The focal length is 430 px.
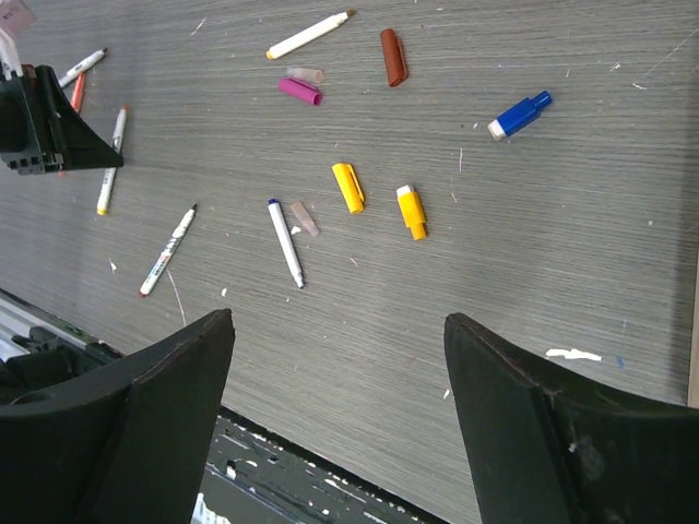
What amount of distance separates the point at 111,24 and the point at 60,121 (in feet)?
0.532

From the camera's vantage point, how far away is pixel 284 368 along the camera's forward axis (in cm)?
39.5

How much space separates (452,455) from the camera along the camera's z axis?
12.51 inches

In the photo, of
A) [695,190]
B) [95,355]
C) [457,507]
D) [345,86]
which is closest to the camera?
[695,190]

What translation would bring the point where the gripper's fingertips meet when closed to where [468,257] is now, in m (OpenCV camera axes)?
(0.091, -0.025, 0.156)

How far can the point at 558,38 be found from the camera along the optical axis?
10.65 inches

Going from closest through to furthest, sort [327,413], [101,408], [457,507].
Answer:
[101,408] → [457,507] → [327,413]

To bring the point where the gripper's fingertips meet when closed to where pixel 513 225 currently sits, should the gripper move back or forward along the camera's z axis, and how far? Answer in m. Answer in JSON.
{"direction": "forward", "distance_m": 0.140}

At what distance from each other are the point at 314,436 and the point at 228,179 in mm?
254

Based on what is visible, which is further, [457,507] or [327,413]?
[327,413]

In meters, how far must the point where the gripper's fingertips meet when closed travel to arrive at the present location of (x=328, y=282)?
0.217

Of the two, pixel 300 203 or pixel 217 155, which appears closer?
pixel 300 203

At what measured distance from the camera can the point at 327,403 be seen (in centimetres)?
37.2

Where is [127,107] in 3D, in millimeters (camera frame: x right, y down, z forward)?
(-252, -186, 495)

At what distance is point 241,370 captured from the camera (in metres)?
0.421

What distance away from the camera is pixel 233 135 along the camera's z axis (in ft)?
1.357

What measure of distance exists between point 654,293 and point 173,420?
0.271 metres

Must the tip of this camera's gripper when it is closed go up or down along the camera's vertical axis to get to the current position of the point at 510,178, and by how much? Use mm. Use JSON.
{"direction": "up", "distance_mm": 78}

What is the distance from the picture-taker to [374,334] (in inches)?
13.63

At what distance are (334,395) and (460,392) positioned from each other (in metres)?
0.254

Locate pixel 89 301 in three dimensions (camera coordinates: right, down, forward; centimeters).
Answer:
(-33.1, 4.5, 55.4)

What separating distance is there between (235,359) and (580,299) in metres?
0.309

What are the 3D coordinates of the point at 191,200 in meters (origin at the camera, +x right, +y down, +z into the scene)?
(-0.158, -0.070, 0.446)

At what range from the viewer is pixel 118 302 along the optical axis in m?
0.520

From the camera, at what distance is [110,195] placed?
0.518m

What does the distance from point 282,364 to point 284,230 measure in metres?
0.122

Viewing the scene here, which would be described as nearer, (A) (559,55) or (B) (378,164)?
(A) (559,55)
